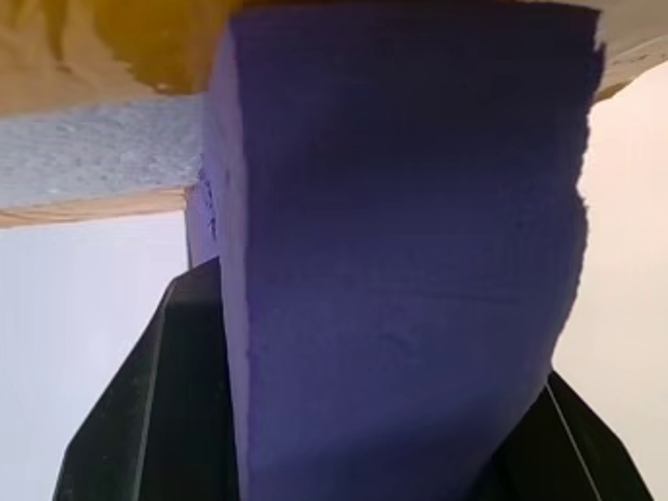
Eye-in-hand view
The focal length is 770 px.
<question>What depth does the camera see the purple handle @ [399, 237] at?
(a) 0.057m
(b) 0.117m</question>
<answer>a</answer>
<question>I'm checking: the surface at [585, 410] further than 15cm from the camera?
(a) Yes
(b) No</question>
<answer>b</answer>
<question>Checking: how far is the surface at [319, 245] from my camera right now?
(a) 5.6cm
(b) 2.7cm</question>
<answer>a</answer>
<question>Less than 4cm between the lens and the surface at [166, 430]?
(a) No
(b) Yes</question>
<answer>a</answer>
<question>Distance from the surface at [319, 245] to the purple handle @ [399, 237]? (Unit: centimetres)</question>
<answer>0.6cm</answer>
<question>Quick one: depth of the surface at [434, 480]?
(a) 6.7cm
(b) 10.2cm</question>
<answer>a</answer>
